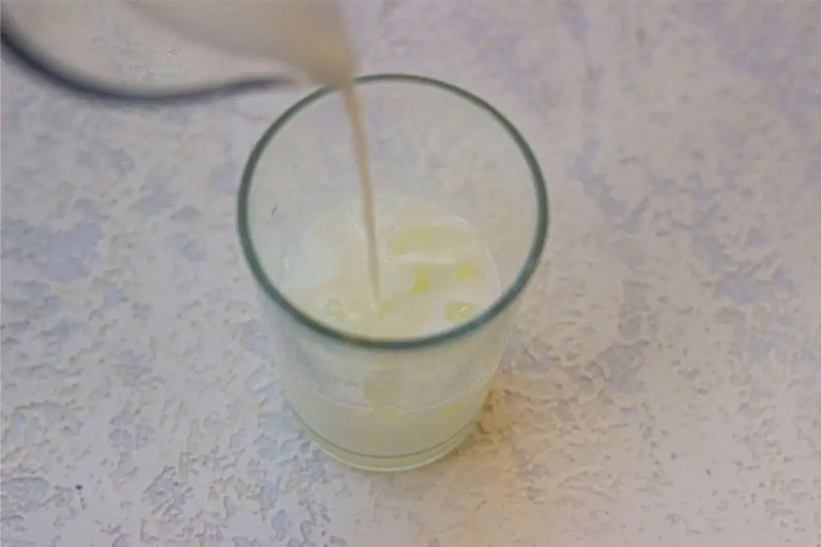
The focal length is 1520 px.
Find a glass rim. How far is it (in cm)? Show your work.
Position in the image: (402, 341)
Edge pixels: (237, 220), (548, 228)
Size in the image = √((548 − 237)² + (228 − 220)²) = 311 px
True size ≈ 7.7 cm
Distance from the camera = focal length × true size ÷ size in the image = 1520 × 7.7 ÷ 311 = 37.6 cm
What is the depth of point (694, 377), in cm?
45.1
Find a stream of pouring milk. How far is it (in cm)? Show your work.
Position in the image: (365, 184)
Edge pixels: (351, 82), (378, 304)
Size in the image = √((378 − 351)² + (304 − 82)²) = 224 px
True size ≈ 5.8 cm
Distance from the camera = focal length × true size ÷ size in the image = 1520 × 5.8 ÷ 224 = 39.4 cm
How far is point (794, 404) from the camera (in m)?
0.449
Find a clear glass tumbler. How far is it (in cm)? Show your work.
Position in the image: (418, 166)
Edge pixels: (379, 468), (406, 74)
Size in the image = √((406 − 379)² + (468 − 74)²) = 395 px
True size ≈ 10.6 cm
Distance from the camera = focal length × true size ÷ size in the image = 1520 × 10.6 ÷ 395 = 40.8 cm
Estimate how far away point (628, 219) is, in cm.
47.5
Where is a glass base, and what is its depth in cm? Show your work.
Position in the image: (386, 459)
Edge pixels: (311, 440), (454, 449)
Size in the image = √((454 − 311)² + (449 − 440)²) = 143 px
True size ≈ 4.1 cm
Distance from the camera = focal length × true size ÷ size in the image = 1520 × 4.1 ÷ 143 = 43.6 cm
